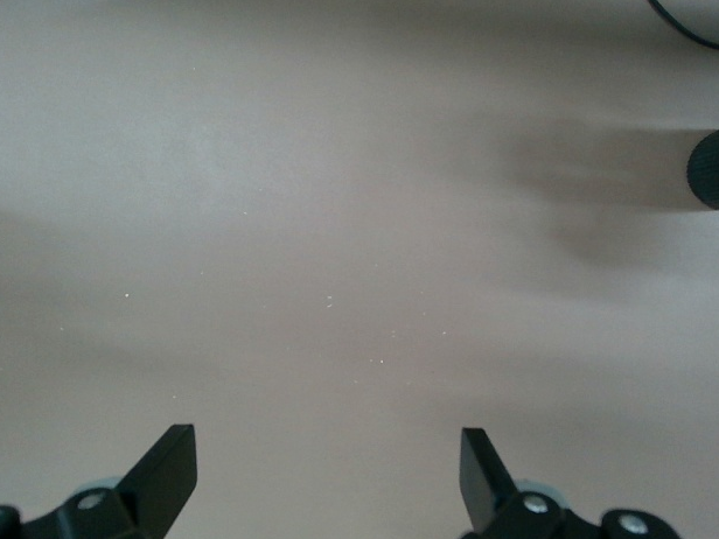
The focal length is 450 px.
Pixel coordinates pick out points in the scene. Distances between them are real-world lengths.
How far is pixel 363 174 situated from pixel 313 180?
63 millimetres

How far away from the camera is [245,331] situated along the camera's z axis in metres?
0.584

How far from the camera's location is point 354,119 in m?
0.557

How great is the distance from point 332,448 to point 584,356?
1.126ft

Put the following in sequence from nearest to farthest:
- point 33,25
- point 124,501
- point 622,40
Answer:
point 124,501, point 622,40, point 33,25

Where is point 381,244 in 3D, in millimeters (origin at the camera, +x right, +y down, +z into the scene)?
(27, -31, 566)

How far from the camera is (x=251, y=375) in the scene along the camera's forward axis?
1.928ft

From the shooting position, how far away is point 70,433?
1.996 ft

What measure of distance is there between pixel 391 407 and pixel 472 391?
10.5cm

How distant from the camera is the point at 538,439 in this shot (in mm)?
572

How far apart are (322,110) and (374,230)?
0.528 feet

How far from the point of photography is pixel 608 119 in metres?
0.539

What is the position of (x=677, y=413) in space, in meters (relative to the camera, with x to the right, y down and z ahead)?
(0.401, 0.182, 0.559)

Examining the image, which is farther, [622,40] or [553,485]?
[553,485]

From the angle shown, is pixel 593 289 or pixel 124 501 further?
pixel 593 289

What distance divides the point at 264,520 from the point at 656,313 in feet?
1.885

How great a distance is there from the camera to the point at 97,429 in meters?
0.606

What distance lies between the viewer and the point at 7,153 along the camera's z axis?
0.585 m

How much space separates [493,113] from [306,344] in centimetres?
36.8

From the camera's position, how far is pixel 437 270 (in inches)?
22.20

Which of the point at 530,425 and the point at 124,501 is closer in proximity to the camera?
the point at 124,501

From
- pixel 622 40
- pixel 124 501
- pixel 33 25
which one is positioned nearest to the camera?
pixel 124 501

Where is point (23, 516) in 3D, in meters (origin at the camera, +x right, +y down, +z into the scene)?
(-0.465, 0.342, 0.621)
